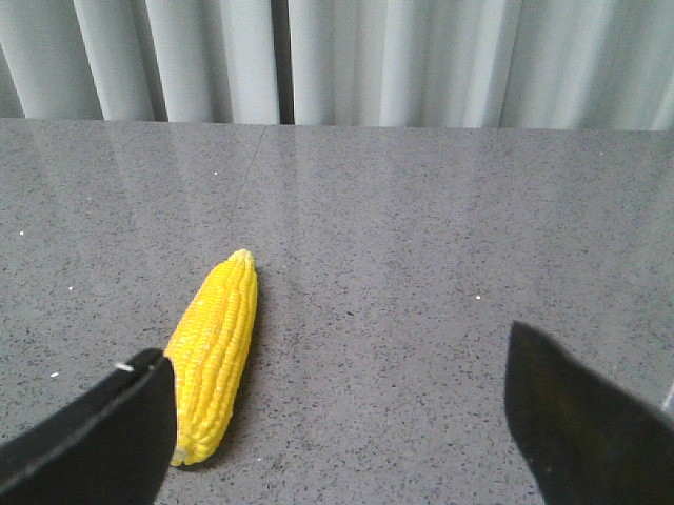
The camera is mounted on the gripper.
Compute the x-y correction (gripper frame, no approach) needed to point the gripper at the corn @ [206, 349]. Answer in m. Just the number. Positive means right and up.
(-0.082, -0.103)
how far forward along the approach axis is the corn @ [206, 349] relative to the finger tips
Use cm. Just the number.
17.6
